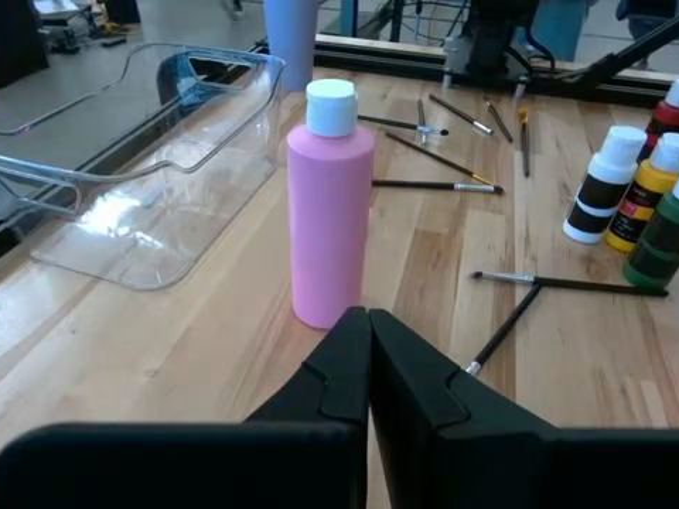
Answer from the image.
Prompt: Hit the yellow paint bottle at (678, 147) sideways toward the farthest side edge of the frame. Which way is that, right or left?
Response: left

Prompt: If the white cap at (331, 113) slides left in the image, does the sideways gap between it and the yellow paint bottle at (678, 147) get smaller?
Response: no

